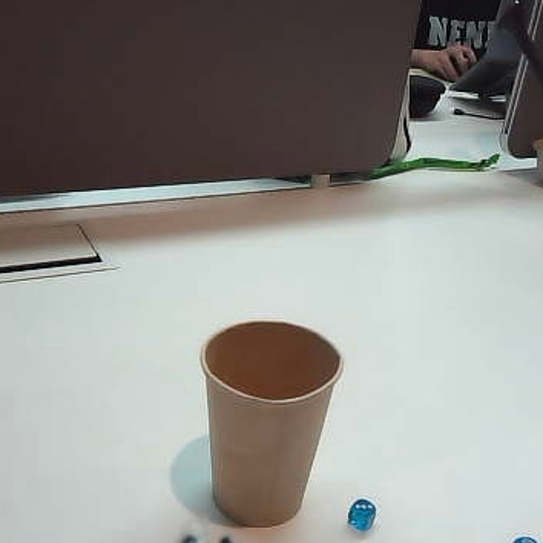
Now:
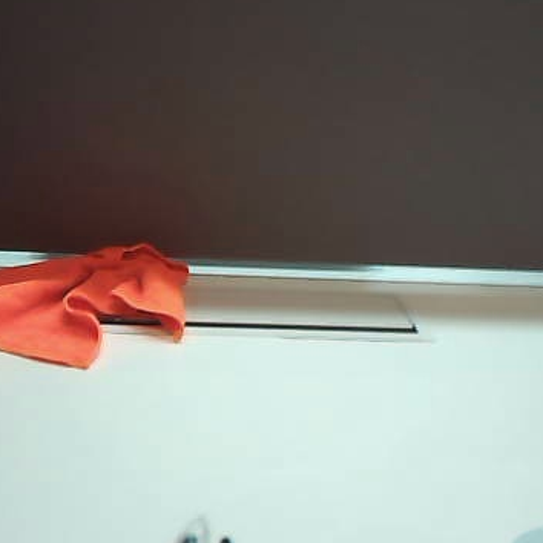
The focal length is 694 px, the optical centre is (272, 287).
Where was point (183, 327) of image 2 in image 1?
out of view
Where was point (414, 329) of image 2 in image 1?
[97, 257]
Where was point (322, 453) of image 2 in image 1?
out of view
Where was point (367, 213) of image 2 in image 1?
[35, 140]
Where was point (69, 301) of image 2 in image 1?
out of view
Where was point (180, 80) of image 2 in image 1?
out of view
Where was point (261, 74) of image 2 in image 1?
out of view
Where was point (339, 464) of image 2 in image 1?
[11, 417]
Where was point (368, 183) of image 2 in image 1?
[30, 108]
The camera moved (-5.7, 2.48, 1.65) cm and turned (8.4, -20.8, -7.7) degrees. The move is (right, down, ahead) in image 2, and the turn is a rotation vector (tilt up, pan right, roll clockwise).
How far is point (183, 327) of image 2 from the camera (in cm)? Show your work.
Match in image 1: out of view, so can't triangulate
Depth ~ 60.0 cm
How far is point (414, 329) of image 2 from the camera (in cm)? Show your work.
Match in image 1: (97, 257)
Lens distortion: small
Without the rotation = (97, 257) rotated by (-8.4, 20.8, 7.7) degrees = (351, 353)
Disparity in x = 351 - 414 = -63 px
Pixels from centre = 351 - 272 = 79 px
Depth = (focal length * move right - pixels from centre * move ahead) / disparity = (694 * (-5.7) - 79 * 1.65) / (-63) = (-3955.8 - 130.35) / (-63) = -4086.15 / (-63) = 64.9 cm
